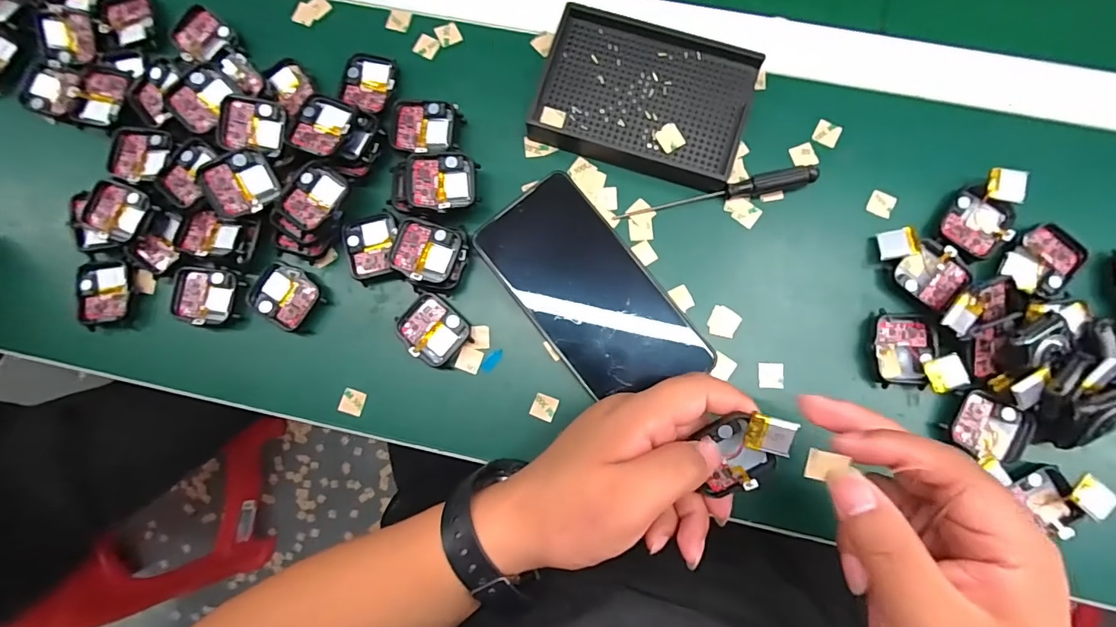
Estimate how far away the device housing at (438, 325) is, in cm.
31.7
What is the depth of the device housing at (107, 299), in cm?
32.7
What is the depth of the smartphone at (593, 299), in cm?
31.2
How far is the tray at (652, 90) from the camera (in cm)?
32.5
